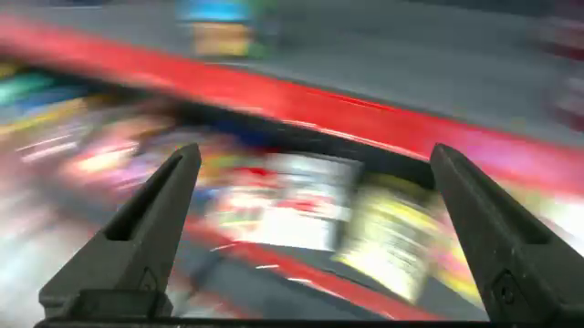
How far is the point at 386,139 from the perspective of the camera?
28.4 centimetres

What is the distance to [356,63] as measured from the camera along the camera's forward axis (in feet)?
1.07

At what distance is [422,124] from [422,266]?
1.404 feet

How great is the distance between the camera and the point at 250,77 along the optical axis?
1.004 feet

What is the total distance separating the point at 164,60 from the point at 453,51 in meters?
0.33

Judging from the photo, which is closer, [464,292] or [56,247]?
[464,292]

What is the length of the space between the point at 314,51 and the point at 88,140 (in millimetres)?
760

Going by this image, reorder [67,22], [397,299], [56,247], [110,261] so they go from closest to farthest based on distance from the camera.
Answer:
[110,261] → [67,22] → [397,299] → [56,247]

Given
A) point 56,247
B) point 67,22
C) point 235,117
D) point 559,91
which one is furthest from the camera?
point 56,247

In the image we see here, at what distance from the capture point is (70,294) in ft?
0.21

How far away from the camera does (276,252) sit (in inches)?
24.57

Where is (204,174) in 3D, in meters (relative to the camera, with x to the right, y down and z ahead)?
(-0.215, 0.021, 0.728)

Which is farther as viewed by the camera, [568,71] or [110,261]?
[568,71]

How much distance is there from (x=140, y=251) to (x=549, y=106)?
0.34m

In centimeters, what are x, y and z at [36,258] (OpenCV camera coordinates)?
(-95.9, 34.3, 112.2)

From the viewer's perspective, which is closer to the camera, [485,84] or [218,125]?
[485,84]

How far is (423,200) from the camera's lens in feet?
2.25

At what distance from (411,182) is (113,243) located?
0.73m

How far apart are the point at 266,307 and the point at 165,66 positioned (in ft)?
2.63

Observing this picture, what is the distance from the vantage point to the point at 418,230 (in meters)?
0.63

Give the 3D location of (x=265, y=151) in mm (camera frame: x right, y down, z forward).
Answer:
(-72, -37, 784)

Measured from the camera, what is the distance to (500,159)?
26.3 centimetres

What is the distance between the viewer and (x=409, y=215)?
0.65 m
